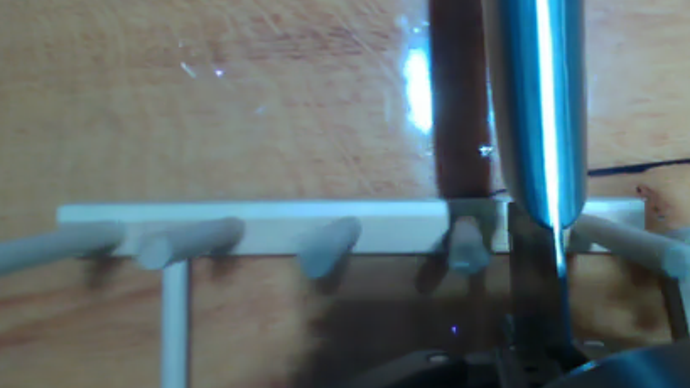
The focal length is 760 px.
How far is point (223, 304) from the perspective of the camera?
11.86 inches

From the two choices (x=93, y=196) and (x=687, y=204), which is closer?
(x=687, y=204)

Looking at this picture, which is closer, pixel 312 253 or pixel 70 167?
pixel 312 253

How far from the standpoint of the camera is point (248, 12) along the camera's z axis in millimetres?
299

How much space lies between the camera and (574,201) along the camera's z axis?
0.169 m

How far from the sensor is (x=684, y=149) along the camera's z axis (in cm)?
28.3

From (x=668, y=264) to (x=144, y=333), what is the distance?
0.203 m

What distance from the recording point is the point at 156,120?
30.3 centimetres

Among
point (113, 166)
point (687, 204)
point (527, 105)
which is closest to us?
point (527, 105)

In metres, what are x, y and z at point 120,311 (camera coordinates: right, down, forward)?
(-0.086, 0.045, 0.305)

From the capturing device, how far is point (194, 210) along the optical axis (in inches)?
11.72

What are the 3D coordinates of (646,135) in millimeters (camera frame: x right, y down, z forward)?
(115, -22, 284)

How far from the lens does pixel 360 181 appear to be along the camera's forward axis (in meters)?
0.296

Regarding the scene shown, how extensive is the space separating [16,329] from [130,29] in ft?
0.408

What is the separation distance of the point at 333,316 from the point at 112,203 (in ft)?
0.317

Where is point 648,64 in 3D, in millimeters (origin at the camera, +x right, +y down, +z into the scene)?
(116, -49, 284)

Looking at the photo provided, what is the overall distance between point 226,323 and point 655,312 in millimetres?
164

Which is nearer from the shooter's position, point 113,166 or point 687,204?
point 687,204

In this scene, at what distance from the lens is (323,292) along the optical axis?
297 millimetres

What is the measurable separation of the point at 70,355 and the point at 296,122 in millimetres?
125

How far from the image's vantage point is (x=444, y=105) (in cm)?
29.2

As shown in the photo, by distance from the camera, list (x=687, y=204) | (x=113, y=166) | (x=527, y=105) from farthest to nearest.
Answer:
(x=113, y=166) → (x=687, y=204) → (x=527, y=105)

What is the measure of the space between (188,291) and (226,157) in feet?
0.173
